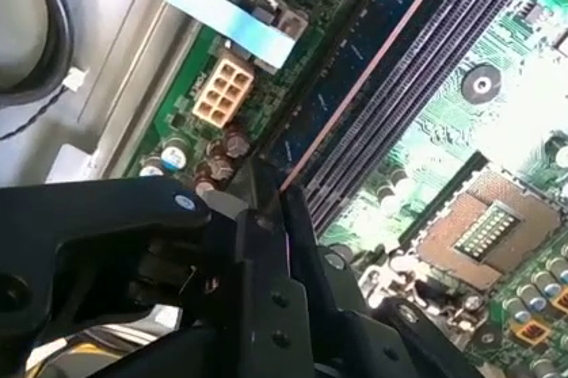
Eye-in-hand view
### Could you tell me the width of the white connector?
1.1 cm

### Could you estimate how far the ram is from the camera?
13.2 cm

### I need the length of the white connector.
2.0 cm

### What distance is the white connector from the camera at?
14.9 cm

